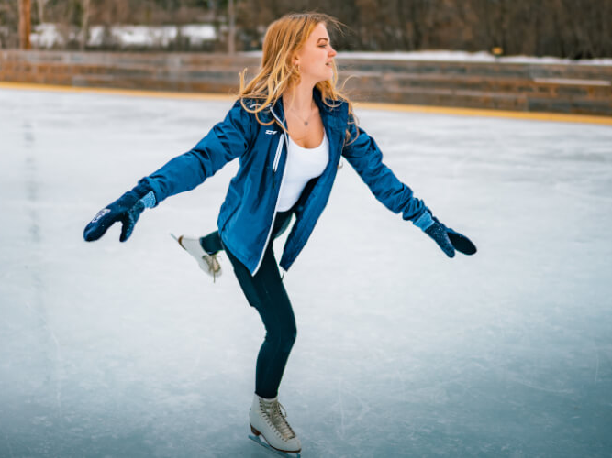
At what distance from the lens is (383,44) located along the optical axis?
17.4 meters

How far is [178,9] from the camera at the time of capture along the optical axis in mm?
21288

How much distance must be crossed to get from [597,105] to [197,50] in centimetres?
1202

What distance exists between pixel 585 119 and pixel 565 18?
4.19 meters

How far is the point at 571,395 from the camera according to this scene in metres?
2.89

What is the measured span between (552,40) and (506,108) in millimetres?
3618

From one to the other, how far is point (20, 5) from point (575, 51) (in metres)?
12.1

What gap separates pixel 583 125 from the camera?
1125 cm

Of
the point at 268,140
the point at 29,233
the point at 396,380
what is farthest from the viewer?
the point at 29,233

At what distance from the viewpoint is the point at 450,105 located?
41.6ft

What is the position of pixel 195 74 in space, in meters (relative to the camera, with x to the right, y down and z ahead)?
(-2.03, -2.85, 14.64)

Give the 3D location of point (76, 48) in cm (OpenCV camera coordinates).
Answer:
(-628, -496, 2165)

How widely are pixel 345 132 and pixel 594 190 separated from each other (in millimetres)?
4725

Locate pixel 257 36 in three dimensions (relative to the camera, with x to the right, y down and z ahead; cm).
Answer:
(-119, -474, 1949)

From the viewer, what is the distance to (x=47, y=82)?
15.6 m

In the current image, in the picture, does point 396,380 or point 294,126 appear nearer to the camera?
point 294,126

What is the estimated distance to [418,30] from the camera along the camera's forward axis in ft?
55.9

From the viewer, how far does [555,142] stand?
948 centimetres

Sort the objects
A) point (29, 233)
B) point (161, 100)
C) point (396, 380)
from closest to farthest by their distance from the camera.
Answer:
point (396, 380) → point (29, 233) → point (161, 100)

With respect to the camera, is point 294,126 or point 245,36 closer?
point 294,126

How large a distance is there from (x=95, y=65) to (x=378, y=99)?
5.69m

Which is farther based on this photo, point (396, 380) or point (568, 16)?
point (568, 16)

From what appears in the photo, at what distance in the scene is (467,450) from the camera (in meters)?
2.48
